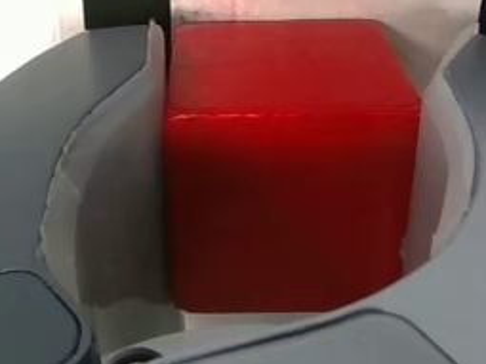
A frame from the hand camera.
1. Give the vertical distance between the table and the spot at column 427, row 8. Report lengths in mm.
It's 0 mm up.
